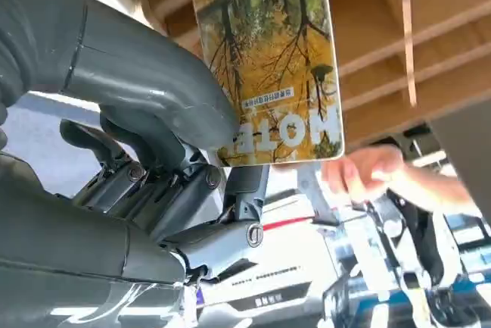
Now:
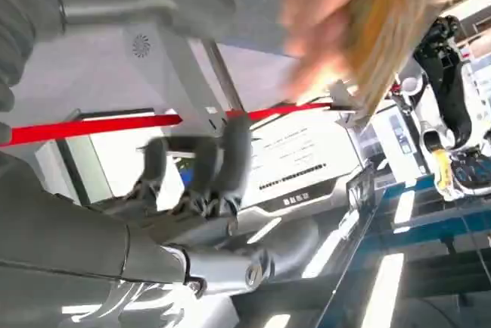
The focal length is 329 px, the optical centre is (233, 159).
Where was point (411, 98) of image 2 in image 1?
[392, 239]
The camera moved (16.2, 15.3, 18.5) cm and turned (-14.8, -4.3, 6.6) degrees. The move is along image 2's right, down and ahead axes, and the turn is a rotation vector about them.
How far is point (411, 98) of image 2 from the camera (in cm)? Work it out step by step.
In image 1: (392, 239)
Lens distortion: small
Without the rotation = (392, 239) rotated by (14.8, 4.3, -6.6) degrees = (423, 134)
Disparity in y = 134 − 98 = 36 px
Pixels from centre = 134 − 159 = -25 px
Depth = (focal length × move down − pixels from centre × move ahead) / disparity = (329 × 15.3 − (-25) × 18.5) / 36 = (5033.7 − (-462.5)) / 36 = 5496.2 / 36 = 152.7 cm
